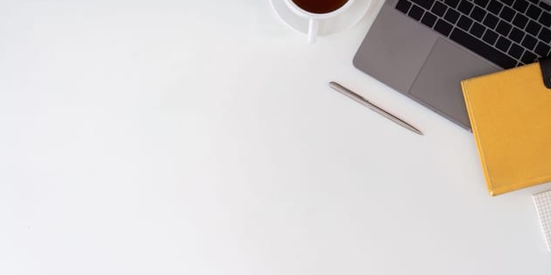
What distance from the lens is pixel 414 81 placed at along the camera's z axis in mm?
849

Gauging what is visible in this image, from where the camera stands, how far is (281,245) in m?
0.88

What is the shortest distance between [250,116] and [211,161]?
3.7 inches

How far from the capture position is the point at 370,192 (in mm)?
867

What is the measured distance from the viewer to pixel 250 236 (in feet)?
2.89

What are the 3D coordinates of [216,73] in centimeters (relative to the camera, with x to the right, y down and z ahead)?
(-9, -10, 88)

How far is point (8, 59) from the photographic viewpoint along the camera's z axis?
0.91 metres

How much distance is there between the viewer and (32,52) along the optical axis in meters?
0.91

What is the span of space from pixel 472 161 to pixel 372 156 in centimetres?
15

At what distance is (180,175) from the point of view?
89 centimetres

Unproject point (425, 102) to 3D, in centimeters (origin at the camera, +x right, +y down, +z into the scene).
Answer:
(22, -5, 85)

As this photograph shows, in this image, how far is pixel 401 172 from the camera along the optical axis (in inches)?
34.0

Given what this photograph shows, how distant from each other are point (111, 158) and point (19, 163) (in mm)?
153

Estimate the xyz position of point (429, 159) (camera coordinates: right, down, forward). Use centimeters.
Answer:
(23, 3, 86)

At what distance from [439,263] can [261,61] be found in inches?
16.2

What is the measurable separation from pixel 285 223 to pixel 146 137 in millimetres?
256

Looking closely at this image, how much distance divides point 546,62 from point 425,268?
35 centimetres

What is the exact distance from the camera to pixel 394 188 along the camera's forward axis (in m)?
0.86
